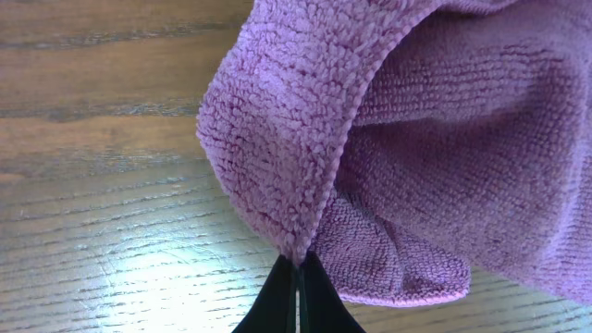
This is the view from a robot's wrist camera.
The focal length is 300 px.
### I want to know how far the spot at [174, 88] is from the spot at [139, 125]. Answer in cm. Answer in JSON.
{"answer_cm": 1.9}

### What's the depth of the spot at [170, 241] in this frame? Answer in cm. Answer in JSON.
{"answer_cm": 11.8}

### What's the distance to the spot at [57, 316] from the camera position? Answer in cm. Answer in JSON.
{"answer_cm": 11.7}

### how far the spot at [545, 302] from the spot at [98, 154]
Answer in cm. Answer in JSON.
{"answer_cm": 19.8}

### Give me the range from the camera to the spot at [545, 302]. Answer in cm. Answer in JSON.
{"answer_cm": 13.2}

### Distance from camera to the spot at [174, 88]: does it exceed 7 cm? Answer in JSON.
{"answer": true}

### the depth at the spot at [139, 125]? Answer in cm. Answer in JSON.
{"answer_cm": 11.3}

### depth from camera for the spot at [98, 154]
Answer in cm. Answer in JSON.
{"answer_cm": 11.3}

